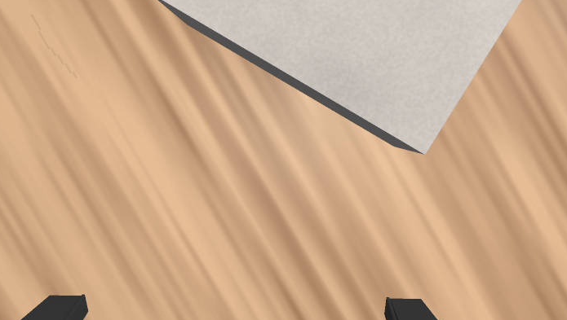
The Euclidean distance from the spot at pixel (475, 103) to the block at (353, 26) measures 4.8 cm.
The camera sees the spot at pixel (475, 103) at a depth of 11.0 cm.
Relative to the camera, the block at (353, 26) sits at a depth of 8.1 cm.
The spot at pixel (122, 255) has a depth from the camera of 11.9 cm.
The spot at pixel (18, 221) appears at a camera distance of 11.9 cm.
The spot at pixel (135, 186) lies at roughly 11.7 cm from the camera.
Of the spot at pixel (233, 59) and the spot at pixel (422, 3), the one nearer the lens is the spot at pixel (422, 3).
